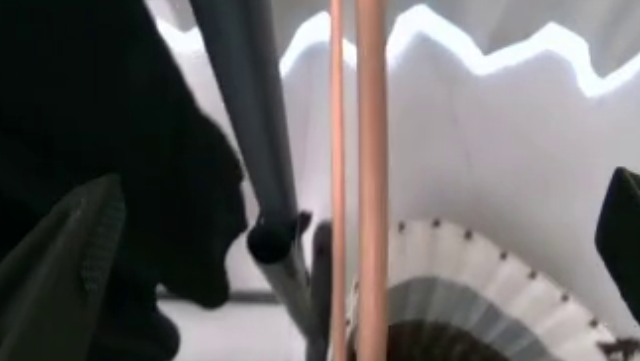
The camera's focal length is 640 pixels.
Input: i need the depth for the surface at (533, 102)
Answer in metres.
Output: That's 1.154 metres.
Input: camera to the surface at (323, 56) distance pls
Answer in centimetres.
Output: It's 118.3 centimetres away.
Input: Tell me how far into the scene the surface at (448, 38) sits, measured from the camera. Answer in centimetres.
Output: Looks like 118.7 centimetres.
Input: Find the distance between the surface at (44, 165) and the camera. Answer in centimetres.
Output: Looks like 40.5 centimetres.
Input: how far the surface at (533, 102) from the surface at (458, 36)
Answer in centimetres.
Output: About 18.2 centimetres, straight-line.
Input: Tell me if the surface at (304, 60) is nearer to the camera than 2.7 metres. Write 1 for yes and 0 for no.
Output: 1
